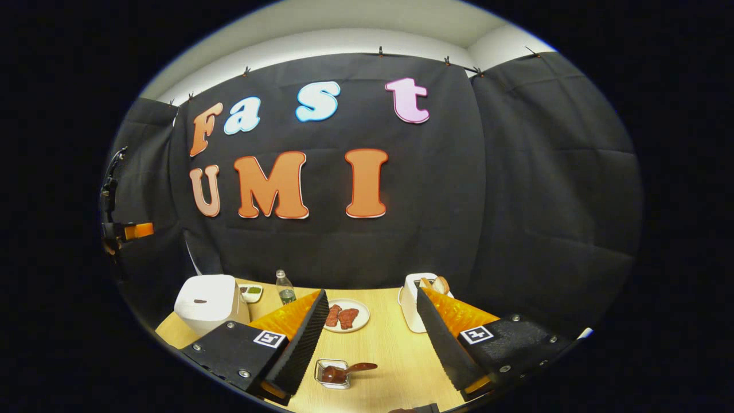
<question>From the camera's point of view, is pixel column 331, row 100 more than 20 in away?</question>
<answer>Yes</answer>
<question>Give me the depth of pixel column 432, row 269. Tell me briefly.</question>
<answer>Depth: 30.3 in.</answer>
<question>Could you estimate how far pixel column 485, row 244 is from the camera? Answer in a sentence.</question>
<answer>I'd estimate 27.1 in.</answer>
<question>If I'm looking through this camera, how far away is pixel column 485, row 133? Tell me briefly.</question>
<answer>Roughly 25.6 in from the viewpoint.</answer>
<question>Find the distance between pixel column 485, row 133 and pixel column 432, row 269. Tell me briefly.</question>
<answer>approx 29.9 in</answer>
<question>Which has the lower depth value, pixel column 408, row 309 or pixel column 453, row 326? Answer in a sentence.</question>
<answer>That's pixel column 453, row 326.</answer>
